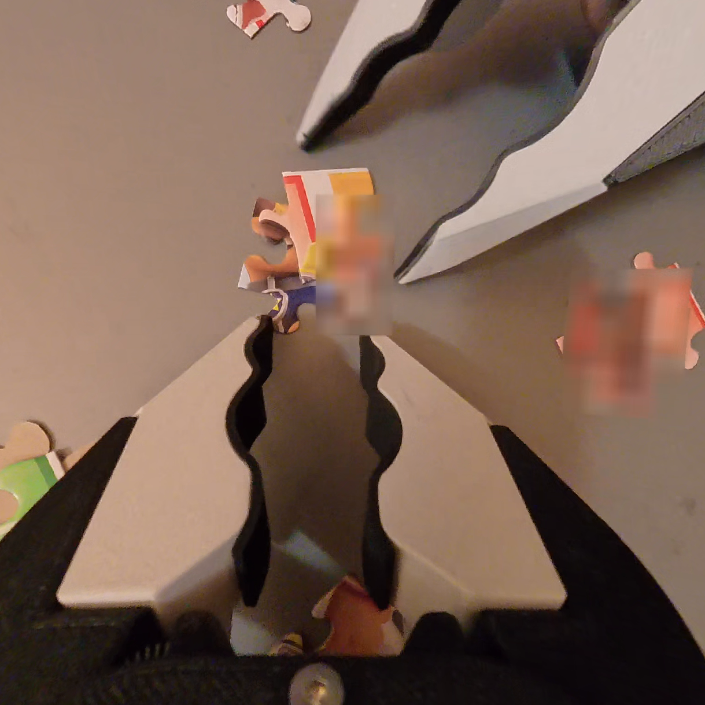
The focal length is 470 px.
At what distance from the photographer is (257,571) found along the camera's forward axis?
0.07 metres

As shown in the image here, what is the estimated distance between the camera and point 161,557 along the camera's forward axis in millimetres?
65

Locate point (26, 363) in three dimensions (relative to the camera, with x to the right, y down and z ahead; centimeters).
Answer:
(-9.3, 0.3, 12.7)

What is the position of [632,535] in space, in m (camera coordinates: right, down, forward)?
(0.111, 0.074, 0.190)

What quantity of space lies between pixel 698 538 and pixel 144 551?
227 millimetres

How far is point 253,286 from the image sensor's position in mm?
153

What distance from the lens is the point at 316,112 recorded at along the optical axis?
0.496 feet

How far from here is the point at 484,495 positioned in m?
0.08

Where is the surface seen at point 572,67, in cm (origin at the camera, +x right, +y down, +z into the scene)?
(9.4, -12.3, 21.6)

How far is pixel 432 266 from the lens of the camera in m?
0.16

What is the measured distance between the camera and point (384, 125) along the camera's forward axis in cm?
17.9

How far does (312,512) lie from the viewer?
0.486 ft

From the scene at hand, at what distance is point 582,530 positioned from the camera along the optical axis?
7.4 centimetres

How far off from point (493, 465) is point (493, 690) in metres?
0.04
